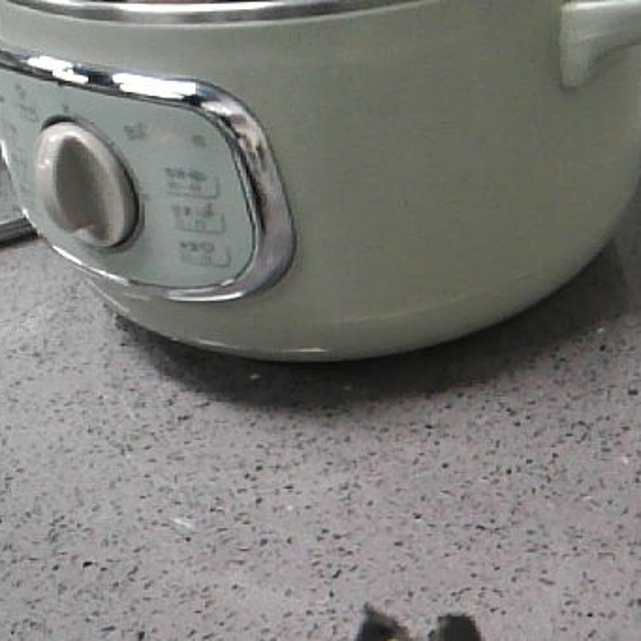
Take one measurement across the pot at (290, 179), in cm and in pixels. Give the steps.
Real size ≈ 21.4 cm
Edges: (14, 179), (636, 179)
Size in the image = 636 - 14 = 622 px
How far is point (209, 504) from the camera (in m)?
0.29
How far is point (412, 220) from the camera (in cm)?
28.0
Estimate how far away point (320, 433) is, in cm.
31.6
